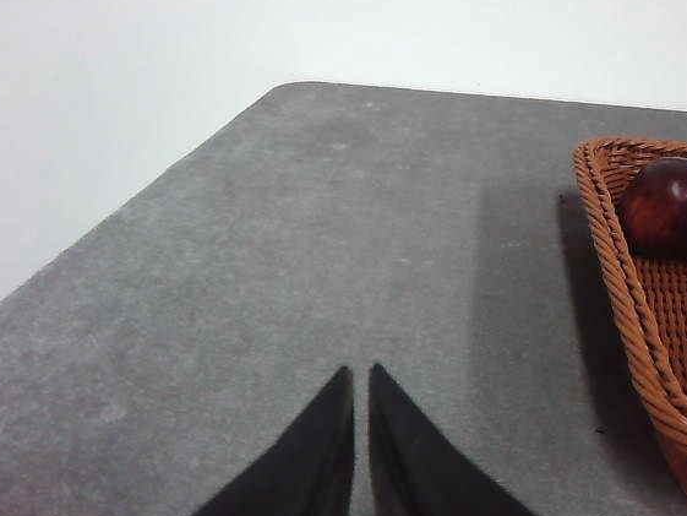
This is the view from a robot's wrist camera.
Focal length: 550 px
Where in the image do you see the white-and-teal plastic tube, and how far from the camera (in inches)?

This photo doesn't show any white-and-teal plastic tube.

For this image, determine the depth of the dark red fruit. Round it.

13 inches.

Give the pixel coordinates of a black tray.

I'd need a view that shows the black tray, and this one doesn't.

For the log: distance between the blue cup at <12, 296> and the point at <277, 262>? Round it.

This photo doesn't show any blue cup.

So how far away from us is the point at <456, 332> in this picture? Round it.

12 inches.

